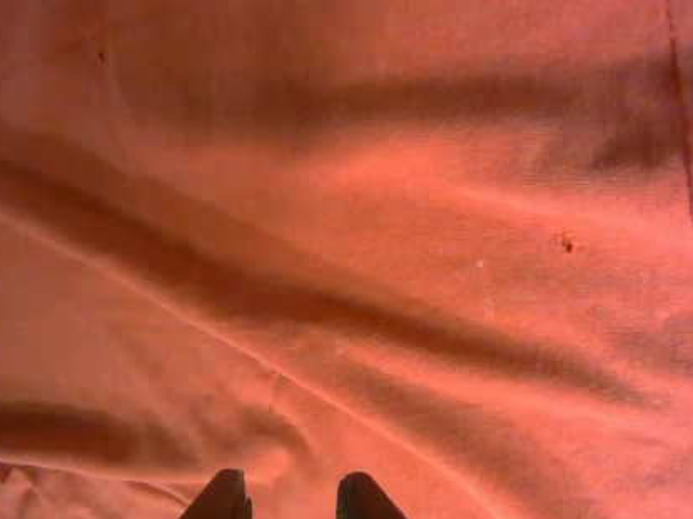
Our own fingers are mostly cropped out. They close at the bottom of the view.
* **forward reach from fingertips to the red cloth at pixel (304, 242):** 0.094 m
